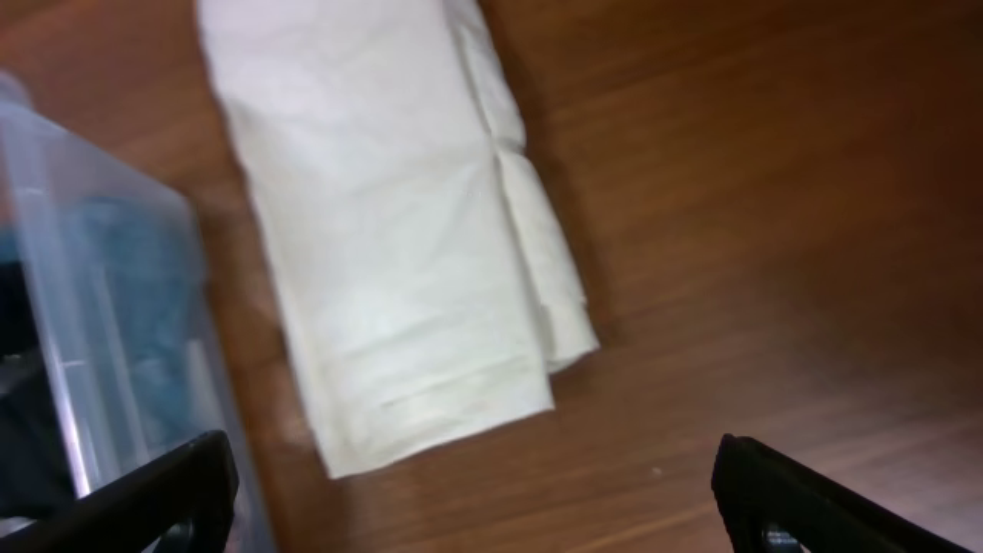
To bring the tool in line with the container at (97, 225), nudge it left.
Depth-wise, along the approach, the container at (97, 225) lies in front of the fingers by 0.173 m.
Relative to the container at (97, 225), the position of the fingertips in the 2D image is lower.
